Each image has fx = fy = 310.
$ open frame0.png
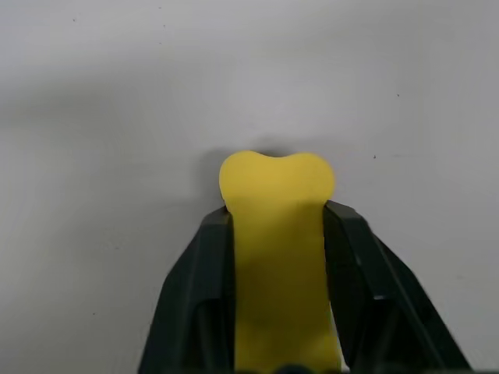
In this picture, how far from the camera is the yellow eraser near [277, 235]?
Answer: Close to 3.5 inches.
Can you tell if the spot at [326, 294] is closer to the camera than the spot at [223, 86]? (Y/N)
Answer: Y
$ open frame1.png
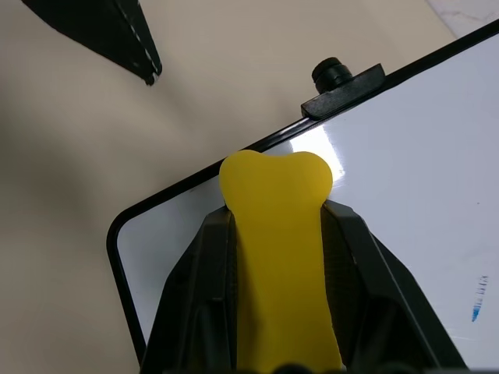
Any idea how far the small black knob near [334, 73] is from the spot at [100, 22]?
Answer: I get 3.1 inches.
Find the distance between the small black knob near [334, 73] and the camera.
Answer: It's about 4.4 inches away.
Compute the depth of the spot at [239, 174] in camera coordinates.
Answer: About 3.7 inches.
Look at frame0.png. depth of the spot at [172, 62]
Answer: Its depth is about 4.3 inches.
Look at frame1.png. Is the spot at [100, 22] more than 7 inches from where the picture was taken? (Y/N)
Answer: N
